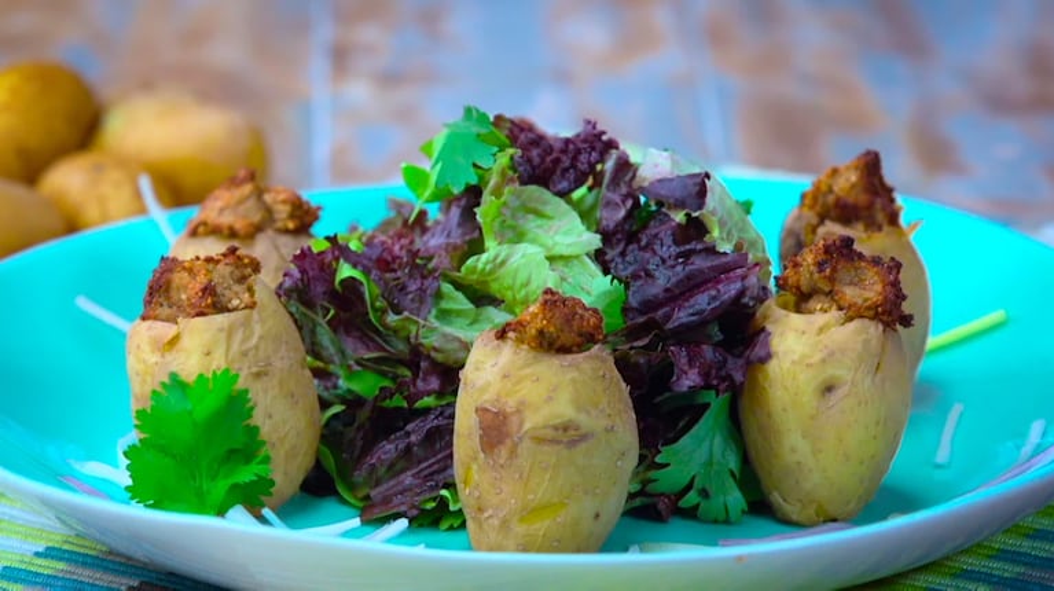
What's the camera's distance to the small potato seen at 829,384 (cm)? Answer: About 56.1 centimeters.
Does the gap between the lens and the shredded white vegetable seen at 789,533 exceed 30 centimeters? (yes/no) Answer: yes
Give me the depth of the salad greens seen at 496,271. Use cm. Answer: 59.8 centimeters from the camera.
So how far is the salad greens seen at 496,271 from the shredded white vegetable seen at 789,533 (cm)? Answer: Estimated: 10.9 centimeters.
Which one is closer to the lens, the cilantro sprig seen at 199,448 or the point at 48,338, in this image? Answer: The cilantro sprig seen at 199,448 is nearer.
